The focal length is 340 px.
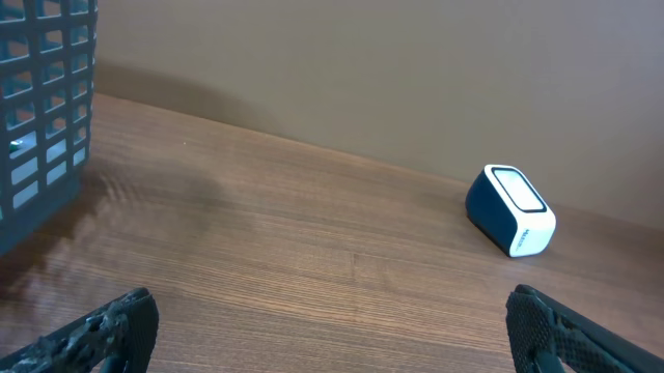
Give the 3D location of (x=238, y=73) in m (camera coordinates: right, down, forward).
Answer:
(-0.159, -0.194, 0.565)

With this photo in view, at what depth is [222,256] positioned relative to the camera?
336mm

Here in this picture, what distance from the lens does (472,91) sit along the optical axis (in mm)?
579

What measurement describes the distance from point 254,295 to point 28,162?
0.21 metres

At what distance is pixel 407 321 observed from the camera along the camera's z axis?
0.33 m

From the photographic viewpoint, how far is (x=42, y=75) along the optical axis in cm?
23.8

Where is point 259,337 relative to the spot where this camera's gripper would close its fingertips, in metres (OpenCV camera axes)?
(-0.058, 0.088, 0.178)

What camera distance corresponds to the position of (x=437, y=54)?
54.7 cm

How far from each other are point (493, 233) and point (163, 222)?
436mm

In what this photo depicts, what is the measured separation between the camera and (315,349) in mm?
276

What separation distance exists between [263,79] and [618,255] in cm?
68.2

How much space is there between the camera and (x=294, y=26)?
20.74 inches

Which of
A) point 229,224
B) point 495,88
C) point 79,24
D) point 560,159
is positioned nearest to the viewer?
point 79,24

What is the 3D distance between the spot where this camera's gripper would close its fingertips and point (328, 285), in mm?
253

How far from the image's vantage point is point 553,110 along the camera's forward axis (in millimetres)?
594

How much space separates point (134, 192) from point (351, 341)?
0.29 metres

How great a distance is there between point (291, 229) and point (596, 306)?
40.4cm

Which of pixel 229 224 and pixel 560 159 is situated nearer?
pixel 229 224

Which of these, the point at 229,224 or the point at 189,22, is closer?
the point at 229,224

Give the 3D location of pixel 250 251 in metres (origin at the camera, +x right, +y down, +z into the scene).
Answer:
(-0.086, 0.066, 0.353)

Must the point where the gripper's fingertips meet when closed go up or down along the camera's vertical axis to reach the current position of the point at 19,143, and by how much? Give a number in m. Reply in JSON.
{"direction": "up", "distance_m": 0.067}

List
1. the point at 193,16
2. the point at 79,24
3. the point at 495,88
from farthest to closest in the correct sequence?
the point at 495,88
the point at 193,16
the point at 79,24

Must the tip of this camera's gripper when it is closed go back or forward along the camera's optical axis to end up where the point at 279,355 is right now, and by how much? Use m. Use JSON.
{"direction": "forward", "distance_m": 0.168}

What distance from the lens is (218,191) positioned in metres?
0.43

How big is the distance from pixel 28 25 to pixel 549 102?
68.7 cm

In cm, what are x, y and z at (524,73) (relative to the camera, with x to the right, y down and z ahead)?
(32.2, -19.3, 56.1)

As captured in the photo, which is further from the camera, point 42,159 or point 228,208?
point 228,208
